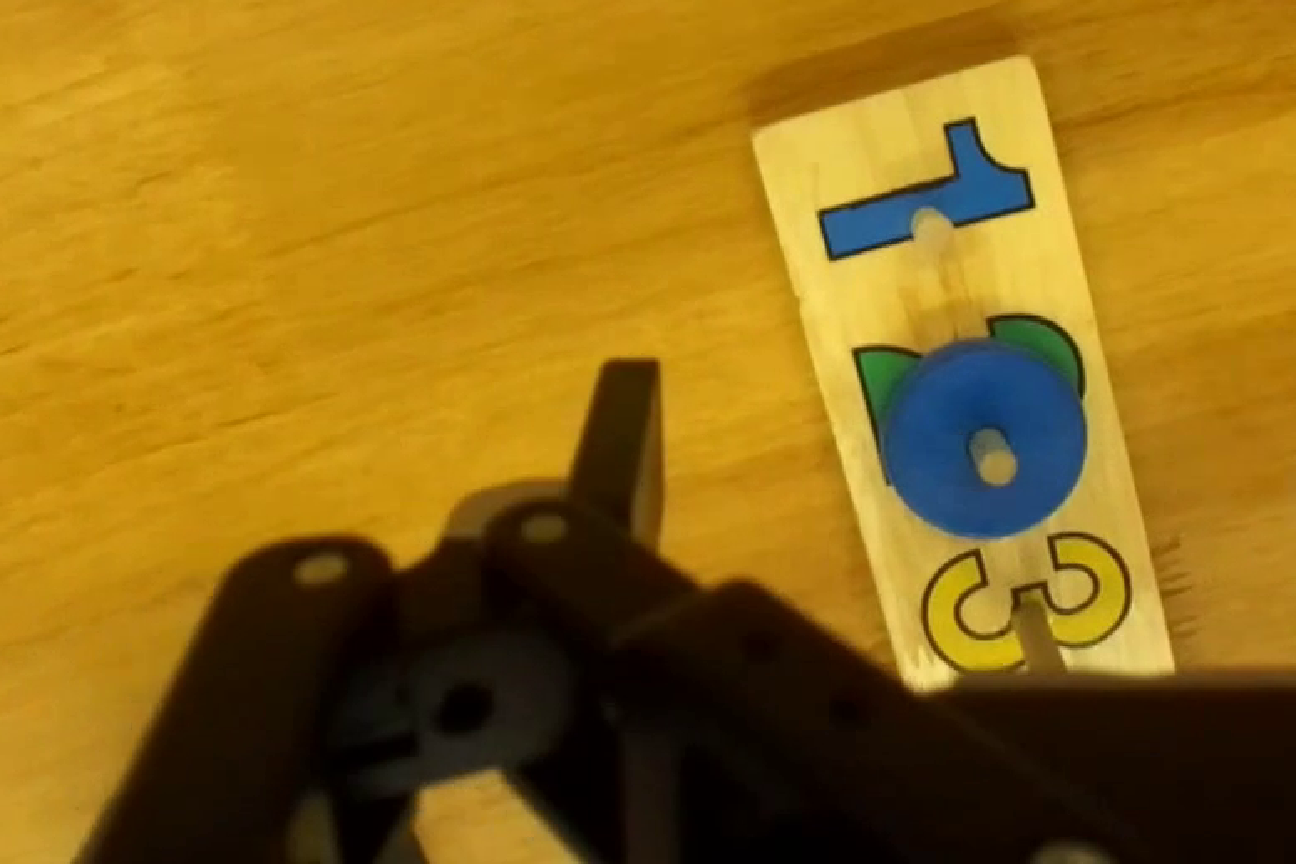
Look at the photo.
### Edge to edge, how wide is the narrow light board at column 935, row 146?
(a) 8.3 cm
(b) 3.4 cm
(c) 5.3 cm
(c)

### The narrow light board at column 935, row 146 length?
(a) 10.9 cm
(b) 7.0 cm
(a)

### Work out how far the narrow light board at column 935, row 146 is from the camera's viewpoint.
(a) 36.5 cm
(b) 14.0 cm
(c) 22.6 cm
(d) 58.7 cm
(c)

